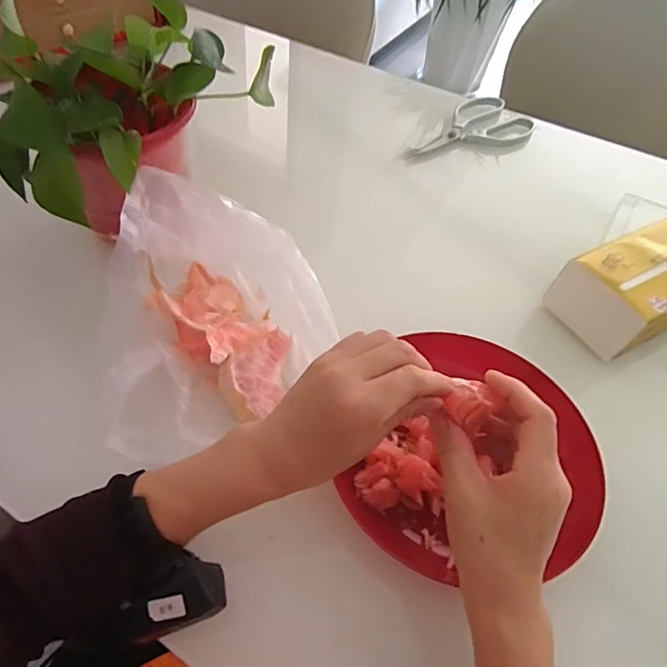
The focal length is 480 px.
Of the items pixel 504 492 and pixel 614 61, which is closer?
pixel 504 492

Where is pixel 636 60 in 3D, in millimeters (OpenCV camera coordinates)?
(593, -540, 1038)

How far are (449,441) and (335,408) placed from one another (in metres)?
0.088

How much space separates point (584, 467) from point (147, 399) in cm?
34.6

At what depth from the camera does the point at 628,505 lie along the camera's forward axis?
432 millimetres

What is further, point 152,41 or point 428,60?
point 428,60

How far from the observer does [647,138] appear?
1.070 metres

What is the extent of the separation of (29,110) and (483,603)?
1.453 ft

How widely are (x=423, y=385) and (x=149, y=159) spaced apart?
317 millimetres

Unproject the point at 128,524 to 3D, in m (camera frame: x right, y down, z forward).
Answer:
(-0.129, 0.119, 0.286)

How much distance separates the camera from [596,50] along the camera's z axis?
1.067 m

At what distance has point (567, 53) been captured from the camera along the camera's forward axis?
1.092 metres

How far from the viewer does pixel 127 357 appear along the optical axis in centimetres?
38.4

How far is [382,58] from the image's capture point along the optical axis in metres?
2.116

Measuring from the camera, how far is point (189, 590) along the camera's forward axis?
0.926 feet

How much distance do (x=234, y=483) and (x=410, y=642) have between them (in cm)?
21.2

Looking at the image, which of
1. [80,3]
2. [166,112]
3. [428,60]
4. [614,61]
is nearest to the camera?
[166,112]

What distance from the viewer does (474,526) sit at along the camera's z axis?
28.4cm

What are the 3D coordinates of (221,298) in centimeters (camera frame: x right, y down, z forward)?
(-11.0, -3.3, 45.5)

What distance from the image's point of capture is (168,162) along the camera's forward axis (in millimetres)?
445

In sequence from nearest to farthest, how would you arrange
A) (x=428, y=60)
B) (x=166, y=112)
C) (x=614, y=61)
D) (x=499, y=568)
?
1. (x=499, y=568)
2. (x=166, y=112)
3. (x=614, y=61)
4. (x=428, y=60)

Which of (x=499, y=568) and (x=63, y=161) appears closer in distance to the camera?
(x=499, y=568)

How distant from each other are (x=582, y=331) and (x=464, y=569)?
0.950 ft
